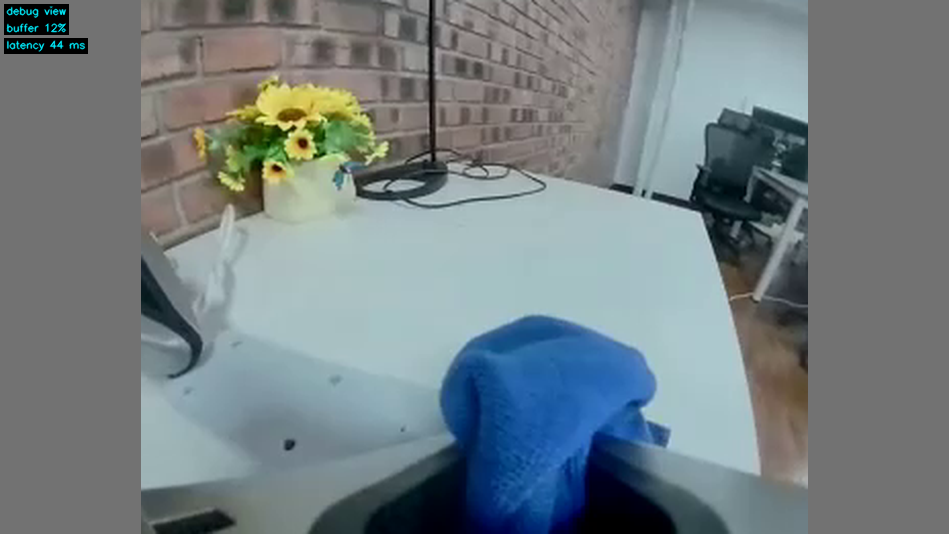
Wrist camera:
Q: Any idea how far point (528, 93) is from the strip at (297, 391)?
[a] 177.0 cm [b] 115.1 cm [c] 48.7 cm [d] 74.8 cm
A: b
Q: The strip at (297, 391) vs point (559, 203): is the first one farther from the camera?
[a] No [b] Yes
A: a
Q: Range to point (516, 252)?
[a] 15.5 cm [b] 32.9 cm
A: b
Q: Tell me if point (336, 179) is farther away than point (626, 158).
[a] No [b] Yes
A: a
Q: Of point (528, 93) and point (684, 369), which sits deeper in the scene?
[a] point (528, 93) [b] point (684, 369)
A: a
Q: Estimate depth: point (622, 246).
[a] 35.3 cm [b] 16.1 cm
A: a
